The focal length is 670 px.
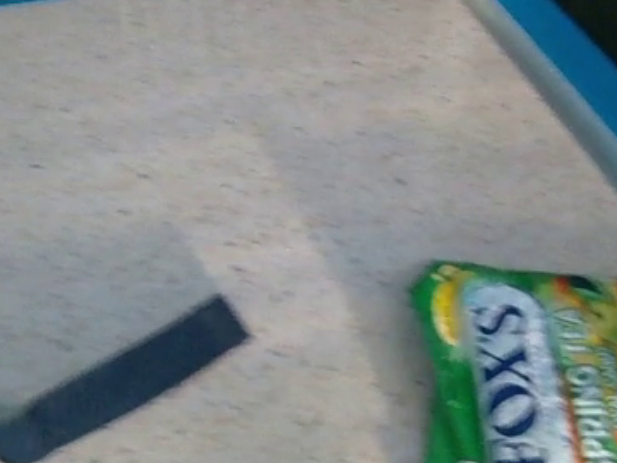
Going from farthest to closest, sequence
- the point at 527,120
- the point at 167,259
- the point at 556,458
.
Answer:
the point at 527,120 → the point at 167,259 → the point at 556,458

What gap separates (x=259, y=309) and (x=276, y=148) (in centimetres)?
10.9

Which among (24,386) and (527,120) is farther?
(527,120)

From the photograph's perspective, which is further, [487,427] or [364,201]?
[364,201]

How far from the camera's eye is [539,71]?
17.98 inches

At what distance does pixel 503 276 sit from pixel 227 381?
0.420 feet

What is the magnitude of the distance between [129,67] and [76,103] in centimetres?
4.4

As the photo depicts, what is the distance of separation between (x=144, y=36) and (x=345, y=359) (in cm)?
26.5

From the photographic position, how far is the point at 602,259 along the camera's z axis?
1.106 feet

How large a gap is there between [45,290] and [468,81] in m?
0.280

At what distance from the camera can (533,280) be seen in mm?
291

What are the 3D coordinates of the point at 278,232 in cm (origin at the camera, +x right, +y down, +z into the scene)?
(-1.5, 0.1, 33.9)

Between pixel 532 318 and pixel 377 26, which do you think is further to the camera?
pixel 377 26

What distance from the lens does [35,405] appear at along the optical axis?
0.840ft

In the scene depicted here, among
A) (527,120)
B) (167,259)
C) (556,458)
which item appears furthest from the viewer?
(527,120)

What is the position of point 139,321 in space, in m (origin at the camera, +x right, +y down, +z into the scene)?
(-0.076, 0.041, 0.301)

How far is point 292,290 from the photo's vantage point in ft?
1.034

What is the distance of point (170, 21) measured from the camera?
17.92 inches

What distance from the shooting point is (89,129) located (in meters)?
0.383

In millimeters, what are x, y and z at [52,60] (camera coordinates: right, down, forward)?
(-158, -105, 423)

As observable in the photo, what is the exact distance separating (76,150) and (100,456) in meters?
0.180

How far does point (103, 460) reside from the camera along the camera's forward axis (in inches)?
10.14

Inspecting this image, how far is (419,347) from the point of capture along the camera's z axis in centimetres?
29.8
